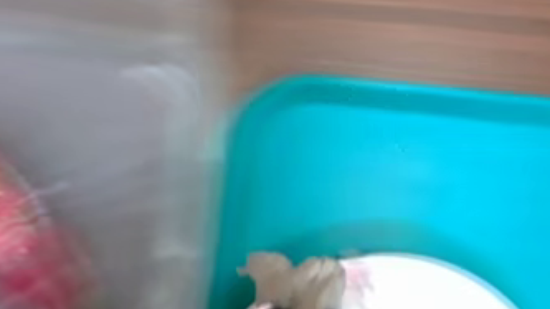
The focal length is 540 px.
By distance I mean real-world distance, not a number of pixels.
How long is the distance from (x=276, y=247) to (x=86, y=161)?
0.114 metres

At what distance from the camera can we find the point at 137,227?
0.971 feet

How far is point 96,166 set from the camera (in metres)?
0.299

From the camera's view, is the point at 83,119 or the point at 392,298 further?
the point at 83,119

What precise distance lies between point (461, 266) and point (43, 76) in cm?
25.3

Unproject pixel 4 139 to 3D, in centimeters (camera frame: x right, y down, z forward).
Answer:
(-14.8, -0.8, 30.0)

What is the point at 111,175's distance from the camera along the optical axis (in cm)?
29.9

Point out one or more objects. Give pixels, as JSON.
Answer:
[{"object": "crumpled white tissue", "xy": [301, 291]}]

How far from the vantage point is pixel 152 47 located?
30.1 cm

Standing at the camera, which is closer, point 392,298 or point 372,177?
point 392,298

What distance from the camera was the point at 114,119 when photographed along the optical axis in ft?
0.986

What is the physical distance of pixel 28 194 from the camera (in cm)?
29.7

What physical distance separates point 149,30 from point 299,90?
0.091 meters

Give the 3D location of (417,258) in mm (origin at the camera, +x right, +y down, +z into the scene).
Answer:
(72, 53, 269)

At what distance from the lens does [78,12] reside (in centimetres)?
30.0

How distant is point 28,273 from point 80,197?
0.151ft

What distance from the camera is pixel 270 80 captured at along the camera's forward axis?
0.994ft
